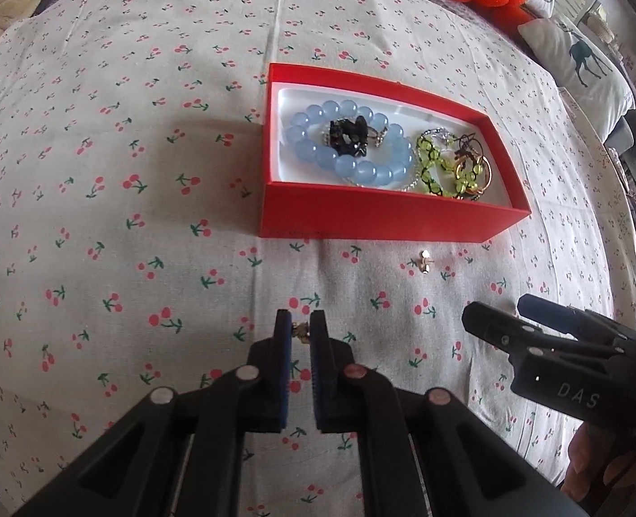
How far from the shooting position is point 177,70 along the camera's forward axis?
0.17 m

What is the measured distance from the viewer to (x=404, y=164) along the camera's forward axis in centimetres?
15.0

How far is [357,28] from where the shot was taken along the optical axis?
9.50 inches

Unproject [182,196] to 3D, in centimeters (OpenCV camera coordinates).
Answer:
(-7.9, -3.7, 14.5)

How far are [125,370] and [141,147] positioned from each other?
0.465ft

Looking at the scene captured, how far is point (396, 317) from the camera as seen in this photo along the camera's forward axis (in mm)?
164

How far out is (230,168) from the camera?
160mm

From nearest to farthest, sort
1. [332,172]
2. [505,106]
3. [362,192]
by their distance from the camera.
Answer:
[362,192]
[332,172]
[505,106]

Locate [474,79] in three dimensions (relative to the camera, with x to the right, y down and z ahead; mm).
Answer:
(234, -256, 292)

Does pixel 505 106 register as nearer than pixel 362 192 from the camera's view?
No

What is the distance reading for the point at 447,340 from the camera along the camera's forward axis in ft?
0.55

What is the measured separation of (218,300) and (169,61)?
0.703ft

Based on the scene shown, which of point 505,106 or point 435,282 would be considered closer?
point 435,282

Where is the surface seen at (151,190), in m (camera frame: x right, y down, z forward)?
(-0.099, -0.041, 0.141)

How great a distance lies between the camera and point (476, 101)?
0.27m

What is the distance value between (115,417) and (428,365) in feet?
0.62

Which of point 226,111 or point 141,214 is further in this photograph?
point 226,111

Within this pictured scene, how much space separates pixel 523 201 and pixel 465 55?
1.011 feet

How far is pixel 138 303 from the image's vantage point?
12.5cm

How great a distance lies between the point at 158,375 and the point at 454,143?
0.25m

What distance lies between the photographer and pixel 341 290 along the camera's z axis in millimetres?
162

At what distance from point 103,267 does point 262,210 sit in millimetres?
99

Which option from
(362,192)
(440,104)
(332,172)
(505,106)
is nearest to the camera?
(362,192)
